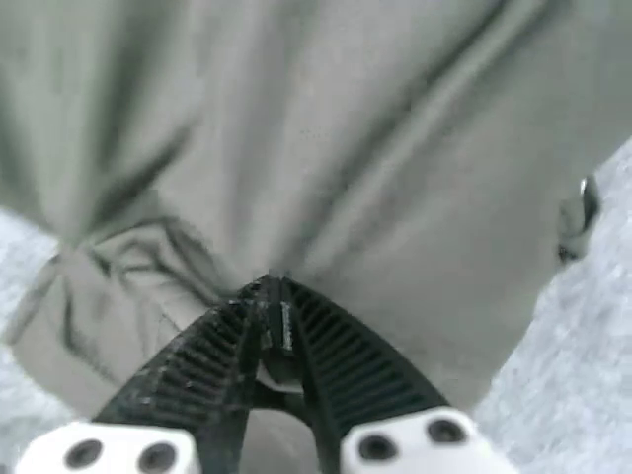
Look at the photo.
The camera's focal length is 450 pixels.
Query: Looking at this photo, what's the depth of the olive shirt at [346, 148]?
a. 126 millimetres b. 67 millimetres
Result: a.
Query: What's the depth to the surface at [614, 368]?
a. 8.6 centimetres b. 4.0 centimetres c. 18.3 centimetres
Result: c.
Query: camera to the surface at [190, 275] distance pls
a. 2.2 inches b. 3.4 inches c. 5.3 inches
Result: c.
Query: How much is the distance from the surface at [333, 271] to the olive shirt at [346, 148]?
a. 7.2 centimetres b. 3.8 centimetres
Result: b.
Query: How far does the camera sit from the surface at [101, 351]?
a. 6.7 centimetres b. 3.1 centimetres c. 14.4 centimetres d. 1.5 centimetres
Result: c.
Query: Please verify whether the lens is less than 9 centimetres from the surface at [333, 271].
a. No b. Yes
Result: a.
